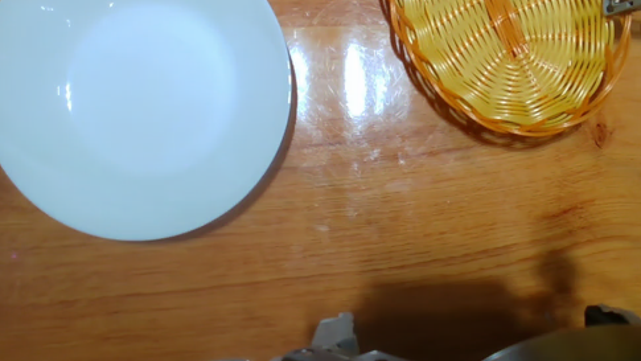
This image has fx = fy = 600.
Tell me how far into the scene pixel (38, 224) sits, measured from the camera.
About 17.5 inches.
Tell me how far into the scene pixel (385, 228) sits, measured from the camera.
About 16.7 inches.
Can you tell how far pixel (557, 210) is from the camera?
About 16.3 inches.
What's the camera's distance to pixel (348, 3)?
About 16.7 inches.
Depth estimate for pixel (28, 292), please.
About 17.5 inches.
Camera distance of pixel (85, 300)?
About 17.4 inches.
